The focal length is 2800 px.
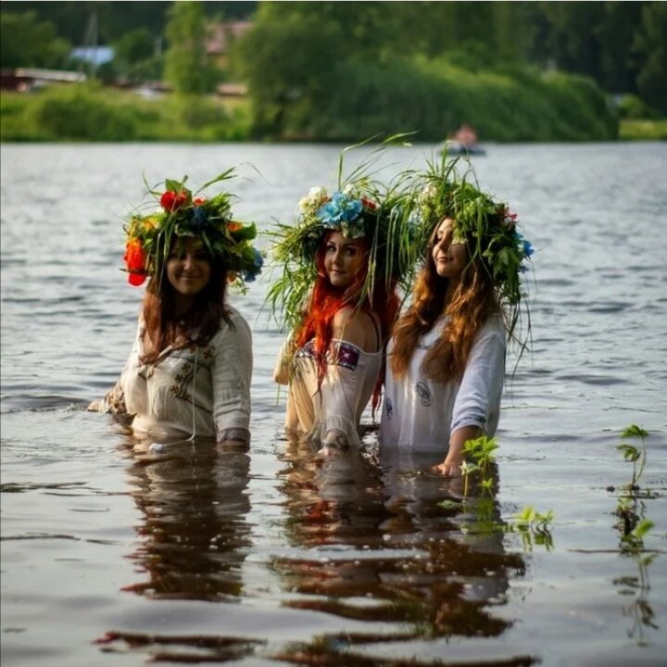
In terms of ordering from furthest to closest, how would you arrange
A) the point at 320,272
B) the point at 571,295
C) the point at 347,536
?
the point at 571,295 → the point at 320,272 → the point at 347,536

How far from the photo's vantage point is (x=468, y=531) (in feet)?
40.1

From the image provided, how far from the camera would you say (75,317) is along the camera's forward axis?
93.8 feet

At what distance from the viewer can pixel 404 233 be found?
1387cm

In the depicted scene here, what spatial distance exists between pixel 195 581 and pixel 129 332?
650 inches

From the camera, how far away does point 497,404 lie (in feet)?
44.8

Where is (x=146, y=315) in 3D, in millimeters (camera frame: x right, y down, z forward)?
(-954, -92, 14316)

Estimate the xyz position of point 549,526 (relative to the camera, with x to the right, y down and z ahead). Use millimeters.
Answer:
(961, 858, 12454)

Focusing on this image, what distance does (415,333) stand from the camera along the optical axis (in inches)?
544

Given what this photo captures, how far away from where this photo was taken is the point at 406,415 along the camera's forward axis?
1409 cm

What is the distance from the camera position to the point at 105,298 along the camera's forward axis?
31894 millimetres

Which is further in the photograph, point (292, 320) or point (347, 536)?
point (292, 320)

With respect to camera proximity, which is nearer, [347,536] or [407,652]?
[407,652]

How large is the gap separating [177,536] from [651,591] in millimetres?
2266

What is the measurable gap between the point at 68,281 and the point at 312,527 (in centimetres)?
2328

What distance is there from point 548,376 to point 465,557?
34.0ft

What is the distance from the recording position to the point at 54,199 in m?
68.2

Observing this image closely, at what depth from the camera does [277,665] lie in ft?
30.0

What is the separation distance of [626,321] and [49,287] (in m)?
8.81

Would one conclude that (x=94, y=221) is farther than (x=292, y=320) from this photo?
Yes

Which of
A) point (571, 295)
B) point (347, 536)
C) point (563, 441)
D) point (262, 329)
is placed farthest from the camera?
point (571, 295)

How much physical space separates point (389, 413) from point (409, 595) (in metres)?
3.93

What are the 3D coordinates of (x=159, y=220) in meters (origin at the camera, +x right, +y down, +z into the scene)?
(-0.88, -0.57, 14.13)
